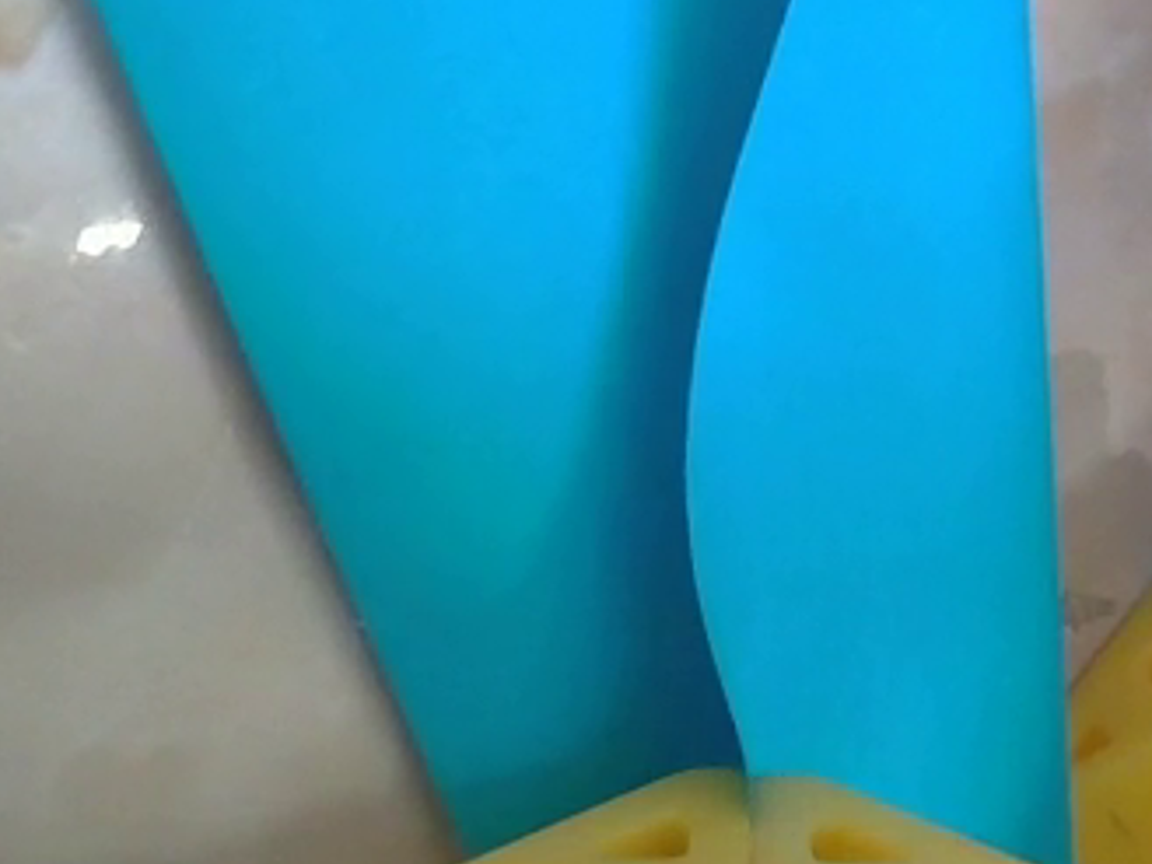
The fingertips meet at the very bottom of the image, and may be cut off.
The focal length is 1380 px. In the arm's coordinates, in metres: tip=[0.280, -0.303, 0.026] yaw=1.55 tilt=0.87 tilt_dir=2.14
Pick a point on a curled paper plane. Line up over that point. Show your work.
Curled paper plane: at (590, 120)
Where the gripper would land: (653, 804)
Offset right in the picture ≈ -0.011 m
Offset up in the picture ≈ 0.049 m
Picture right, in the arm's axes = (cos(yaw), sin(yaw)) = (cos(1.55), sin(1.55)) = (0.021, 1.000)
Picture up, in the arm's axes = (-sin(yaw), cos(yaw)) = (-1.000, 0.021)
Move = offset right × picture right + offset up × picture up = -0.011 × (0.021, 1.000) + 0.049 × (-1.000, 0.021) = (-0.049, -0.010) m
Target = tip + move = (0.280, -0.303) + (-0.049, -0.010) = (0.231, -0.313) m
Length of the move = √((-0.049)² + (-0.010)²) = 0.050 m
Lined up to begin with (within 0.02 m)? 0.050 ≥ 0.02, so no
